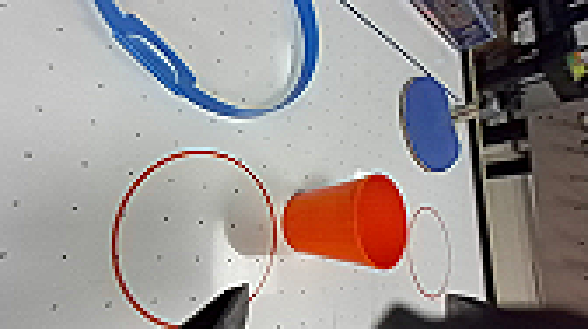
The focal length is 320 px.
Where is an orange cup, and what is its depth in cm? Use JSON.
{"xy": [344, 222], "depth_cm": 21.5}
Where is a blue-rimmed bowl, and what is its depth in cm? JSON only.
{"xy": [218, 61], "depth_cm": 25.7}
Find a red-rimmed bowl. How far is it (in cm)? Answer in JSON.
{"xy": [187, 232], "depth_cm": 21.7}
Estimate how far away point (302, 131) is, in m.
0.306
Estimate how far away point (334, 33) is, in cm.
36.8
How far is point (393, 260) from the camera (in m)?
0.238
